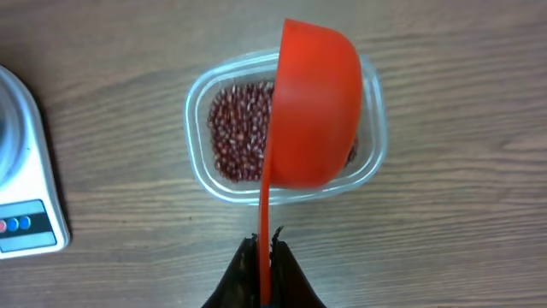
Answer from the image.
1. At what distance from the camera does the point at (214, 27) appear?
0.287 m
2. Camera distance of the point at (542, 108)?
0.273 m
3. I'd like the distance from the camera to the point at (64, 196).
0.312 m
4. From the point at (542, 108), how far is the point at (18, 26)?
0.554 m
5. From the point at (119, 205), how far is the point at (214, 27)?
0.221 m
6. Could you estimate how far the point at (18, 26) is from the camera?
0.301 m
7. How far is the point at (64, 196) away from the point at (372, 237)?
0.345 m
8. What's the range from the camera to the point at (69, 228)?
0.315 m
